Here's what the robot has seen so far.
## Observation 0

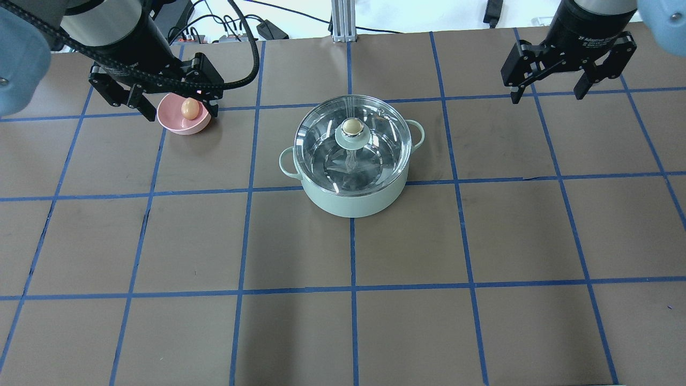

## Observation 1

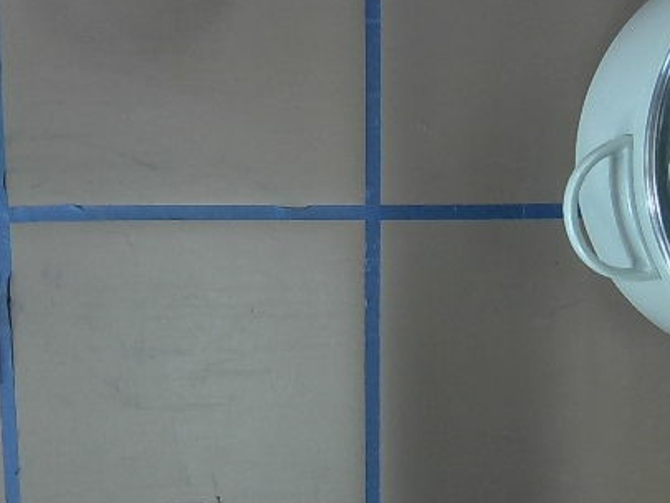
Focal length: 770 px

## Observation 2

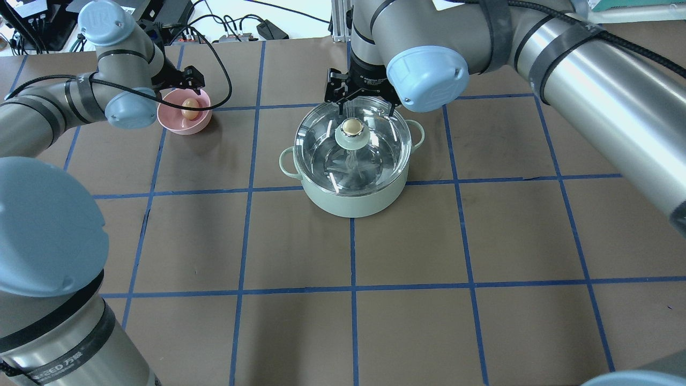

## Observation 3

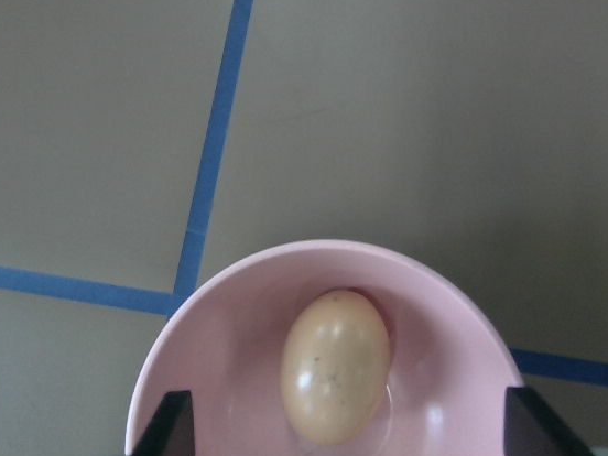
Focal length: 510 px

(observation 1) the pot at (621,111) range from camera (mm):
395
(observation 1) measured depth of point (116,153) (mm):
502
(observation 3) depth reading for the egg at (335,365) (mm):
194
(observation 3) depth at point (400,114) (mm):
247
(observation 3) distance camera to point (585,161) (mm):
240
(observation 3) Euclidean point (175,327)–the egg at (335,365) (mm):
61
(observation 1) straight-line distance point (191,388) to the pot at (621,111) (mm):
319
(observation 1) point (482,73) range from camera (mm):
486
